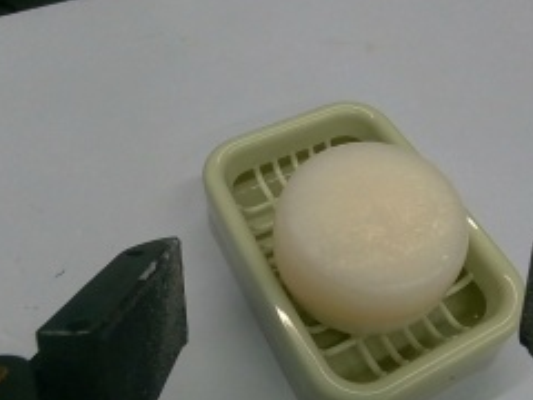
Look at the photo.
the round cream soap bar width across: 6.3 cm
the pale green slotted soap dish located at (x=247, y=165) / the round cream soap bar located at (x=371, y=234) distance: 7.3 cm
